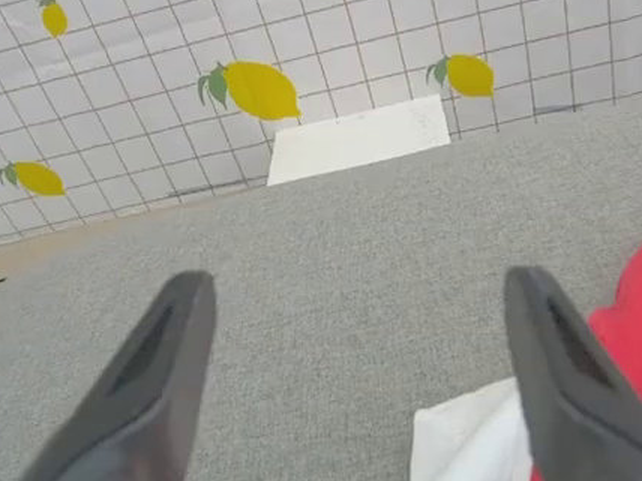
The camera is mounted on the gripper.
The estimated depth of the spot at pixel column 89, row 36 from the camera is 88 centimeters.
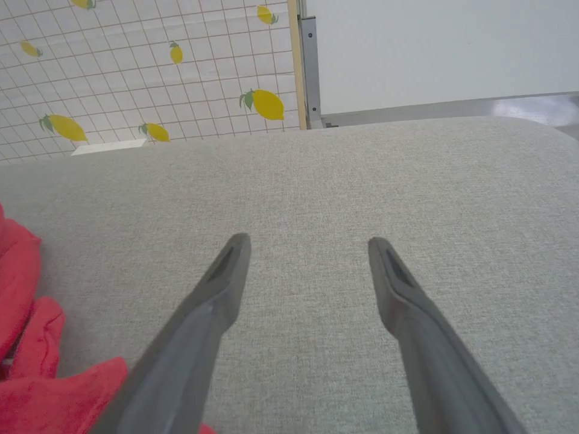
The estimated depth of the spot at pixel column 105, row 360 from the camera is 17 centimeters.
